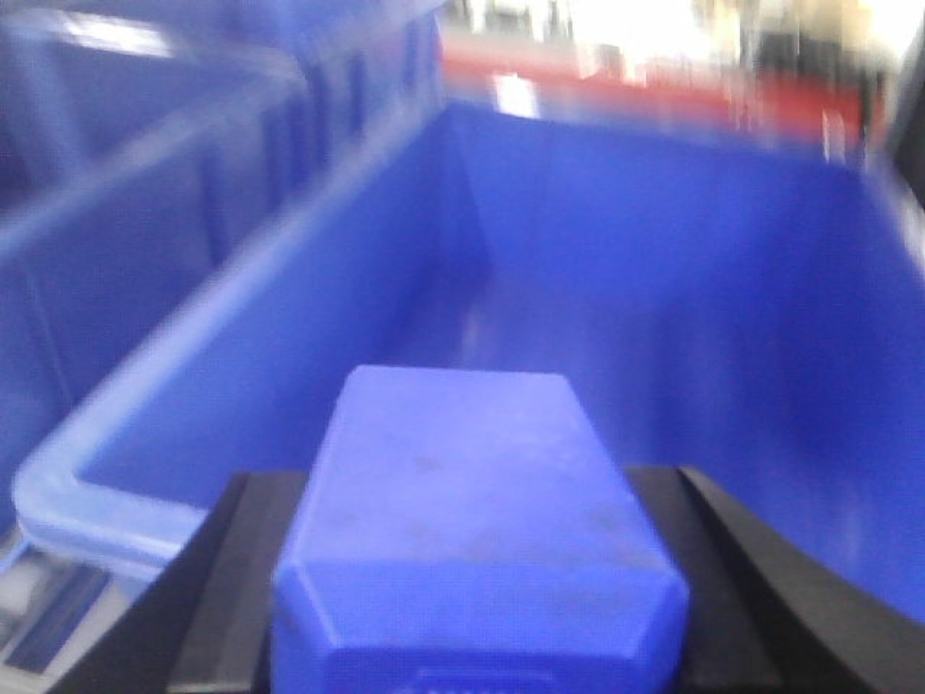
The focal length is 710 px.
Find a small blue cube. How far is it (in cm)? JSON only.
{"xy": [473, 553], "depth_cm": 7.0}
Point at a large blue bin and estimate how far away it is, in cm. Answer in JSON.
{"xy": [720, 292], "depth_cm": 62.5}
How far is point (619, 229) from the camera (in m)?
0.618
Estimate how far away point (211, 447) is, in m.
0.319
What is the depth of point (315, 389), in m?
0.427
